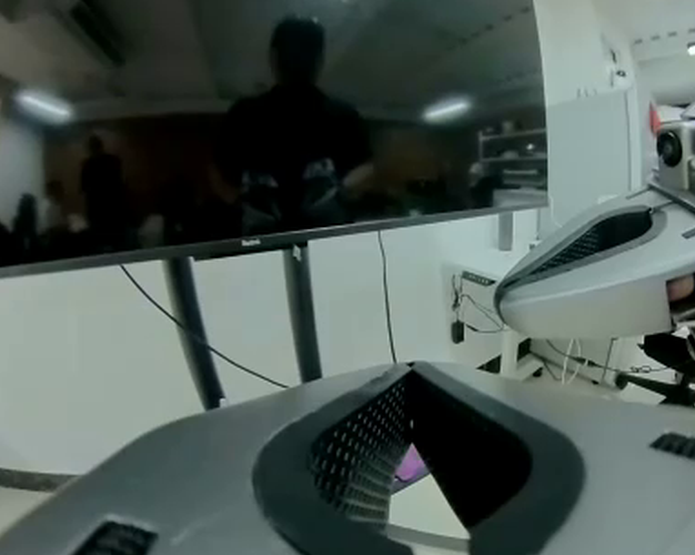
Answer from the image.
Query: Is the spot at pixel (190, 335) or the spot at pixel (574, 379) the nearer one?
Result: The spot at pixel (190, 335).
Query: What's the depth to the spot at pixel (381, 313)? (Unit: centimetres)
Result: Approximately 103.5 centimeters.
Query: In this picture, how far from the camera is the spot at pixel (584, 182)? (Unit: centimetres)
Result: Approximately 93.0 centimeters.
Query: Looking from the camera, how much further away is the spot at pixel (179, 381) than the spot at pixel (322, 64)? (Unit: centimetres)
Result: Approximately 63.9 centimeters.
Query: Taking depth into account, what's the distance between the spot at pixel (179, 381) and the spot at pixel (190, 335)? (Unit: centimetres)
Result: Approximately 59.7 centimeters.
Query: In three-dimensional space, how far apart are the spot at pixel (584, 182) and the spot at pixel (639, 137)? (Unit: centimetres)
Result: Approximately 33.8 centimeters.
